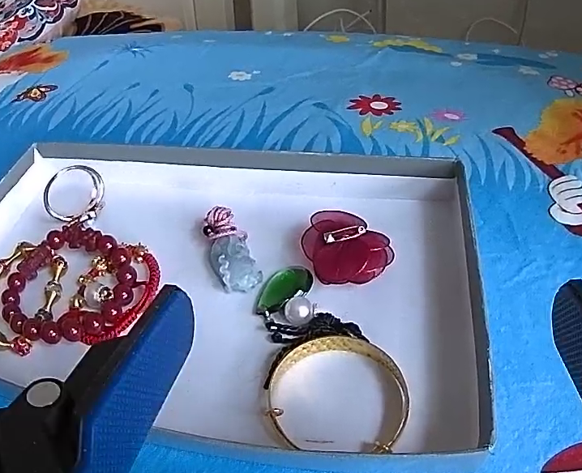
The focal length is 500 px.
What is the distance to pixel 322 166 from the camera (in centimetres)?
28.8

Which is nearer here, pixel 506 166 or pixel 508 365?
pixel 508 365

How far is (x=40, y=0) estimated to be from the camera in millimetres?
700

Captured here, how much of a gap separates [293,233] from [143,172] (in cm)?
10.9

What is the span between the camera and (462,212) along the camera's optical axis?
251 millimetres

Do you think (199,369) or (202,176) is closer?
(199,369)

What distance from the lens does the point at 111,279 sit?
0.268 m

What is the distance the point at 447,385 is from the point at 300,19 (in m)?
0.783

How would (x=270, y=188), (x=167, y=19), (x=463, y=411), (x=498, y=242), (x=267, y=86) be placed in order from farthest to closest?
(x=167, y=19) > (x=267, y=86) > (x=270, y=188) > (x=498, y=242) > (x=463, y=411)

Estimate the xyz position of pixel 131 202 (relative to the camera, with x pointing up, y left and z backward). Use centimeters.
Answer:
(1.9, 10.1, -30.6)

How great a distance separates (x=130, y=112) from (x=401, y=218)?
0.824 ft

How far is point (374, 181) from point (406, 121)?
10.0 centimetres

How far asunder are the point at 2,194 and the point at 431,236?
272mm

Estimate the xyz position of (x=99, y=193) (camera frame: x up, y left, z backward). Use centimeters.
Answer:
(2.3, 12.0, -29.6)

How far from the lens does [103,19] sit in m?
0.832

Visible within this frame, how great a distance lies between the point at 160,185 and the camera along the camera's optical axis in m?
0.312

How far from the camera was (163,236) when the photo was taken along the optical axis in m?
0.286

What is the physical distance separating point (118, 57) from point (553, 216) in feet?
1.365

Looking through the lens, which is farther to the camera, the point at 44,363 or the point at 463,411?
the point at 44,363

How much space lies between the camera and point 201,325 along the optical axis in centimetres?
24.5

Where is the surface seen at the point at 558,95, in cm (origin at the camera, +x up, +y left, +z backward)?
(11.6, -22.5, -36.7)

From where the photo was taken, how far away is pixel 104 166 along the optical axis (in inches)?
12.46

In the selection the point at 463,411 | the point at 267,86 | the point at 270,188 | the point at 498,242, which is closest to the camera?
the point at 463,411
